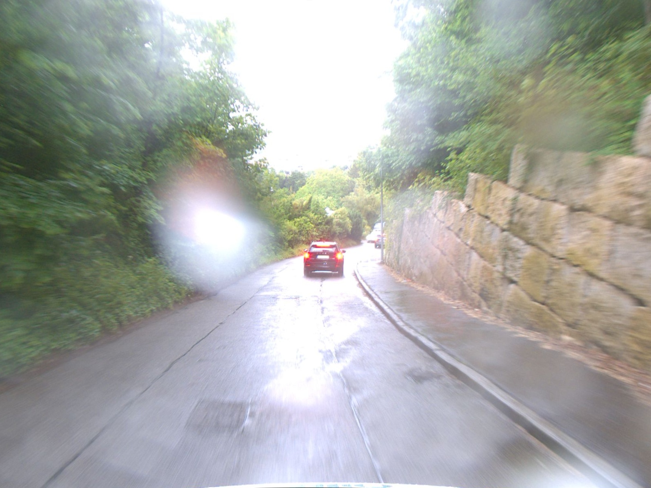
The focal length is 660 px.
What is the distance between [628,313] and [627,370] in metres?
0.82

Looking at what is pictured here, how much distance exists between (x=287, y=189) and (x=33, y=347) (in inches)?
1834

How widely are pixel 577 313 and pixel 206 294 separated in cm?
1238

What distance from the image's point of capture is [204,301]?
1650 cm

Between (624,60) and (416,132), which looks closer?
(624,60)

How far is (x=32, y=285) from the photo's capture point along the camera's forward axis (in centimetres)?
868

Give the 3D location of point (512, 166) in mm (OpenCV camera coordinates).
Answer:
(3521, -1391, 12446)

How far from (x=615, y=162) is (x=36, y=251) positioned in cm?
697

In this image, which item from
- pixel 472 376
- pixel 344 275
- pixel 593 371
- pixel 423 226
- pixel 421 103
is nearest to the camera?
pixel 593 371

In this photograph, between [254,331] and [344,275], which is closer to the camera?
[254,331]

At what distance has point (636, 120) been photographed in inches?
333

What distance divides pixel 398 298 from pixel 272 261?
27.0 meters

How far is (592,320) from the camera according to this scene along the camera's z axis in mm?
8265

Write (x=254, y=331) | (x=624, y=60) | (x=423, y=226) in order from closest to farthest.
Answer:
1. (x=624, y=60)
2. (x=254, y=331)
3. (x=423, y=226)

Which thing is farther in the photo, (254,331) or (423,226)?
(423,226)

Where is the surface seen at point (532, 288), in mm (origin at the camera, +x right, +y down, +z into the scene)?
(3191, 663, 10232)

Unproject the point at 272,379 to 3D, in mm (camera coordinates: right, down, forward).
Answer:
(-598, 1454, 7386)

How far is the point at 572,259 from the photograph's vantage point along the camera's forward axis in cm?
906

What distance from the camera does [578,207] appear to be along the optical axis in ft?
29.6

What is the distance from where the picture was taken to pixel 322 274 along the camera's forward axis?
2801cm

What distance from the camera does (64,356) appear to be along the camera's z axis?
8.26 m

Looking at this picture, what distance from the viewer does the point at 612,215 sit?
7.98 meters

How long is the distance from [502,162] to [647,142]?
20.1ft
